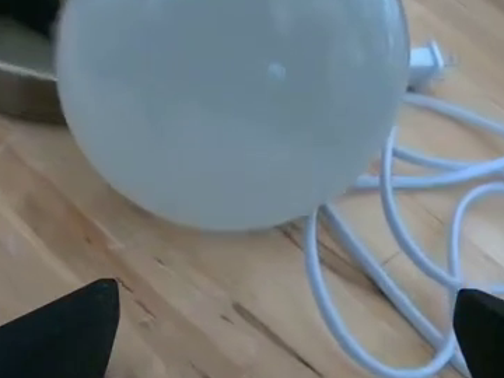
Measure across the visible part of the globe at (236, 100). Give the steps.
Real size: about 9.2 cm
Endpoints: (60, 100), (399, 100)
Size in pixels = 399 - 60 = 339 px
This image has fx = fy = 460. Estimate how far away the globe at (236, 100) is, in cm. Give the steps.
Distance from the camera = focal length * real size / size in pixels = 460 * 9.2 / 339 = 12.5 cm
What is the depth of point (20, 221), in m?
0.14
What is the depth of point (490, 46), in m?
0.33
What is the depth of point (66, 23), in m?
0.11
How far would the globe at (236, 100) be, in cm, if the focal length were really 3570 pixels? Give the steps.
Distance from the camera = focal length * real size / size in pixels = 3570 * 9.2 / 339 = 96.9 cm
